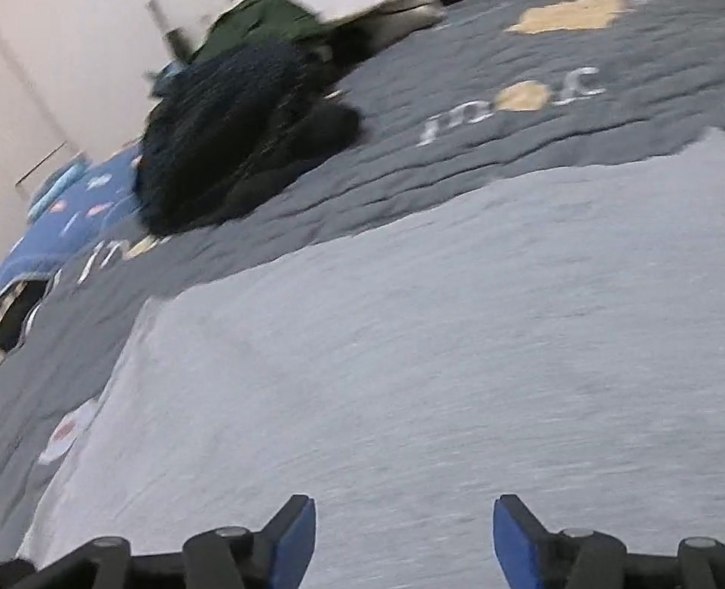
How far does the camera sit from the folded light-grey garment at (487, 352) (millimeters)? Around 270 millimetres
Let me know the depth of the spot at (202, 248). (in millimeters) Around 627 millimetres
The spot at (319, 518) further away than the spot at (588, 474)? Return a boolean. True
